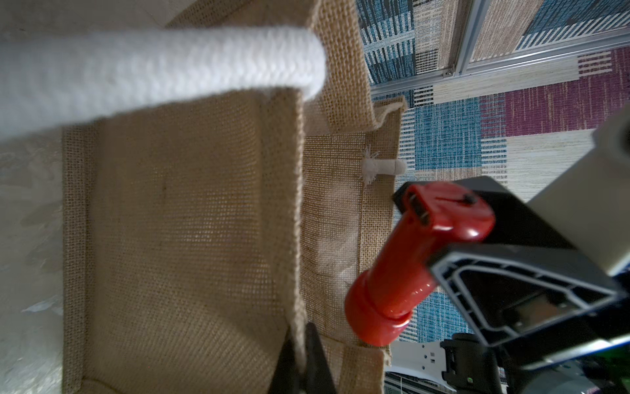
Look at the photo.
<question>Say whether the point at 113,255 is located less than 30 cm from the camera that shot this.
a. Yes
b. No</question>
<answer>a</answer>
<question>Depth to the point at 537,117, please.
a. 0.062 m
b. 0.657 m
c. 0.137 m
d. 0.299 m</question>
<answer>b</answer>
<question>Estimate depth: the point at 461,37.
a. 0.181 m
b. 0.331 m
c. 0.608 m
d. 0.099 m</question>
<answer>c</answer>
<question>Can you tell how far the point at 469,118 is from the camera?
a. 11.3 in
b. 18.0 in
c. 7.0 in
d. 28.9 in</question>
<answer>d</answer>
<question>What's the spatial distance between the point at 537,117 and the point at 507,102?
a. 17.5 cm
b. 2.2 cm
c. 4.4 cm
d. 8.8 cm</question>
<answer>d</answer>
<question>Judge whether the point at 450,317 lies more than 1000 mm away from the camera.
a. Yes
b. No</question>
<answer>b</answer>
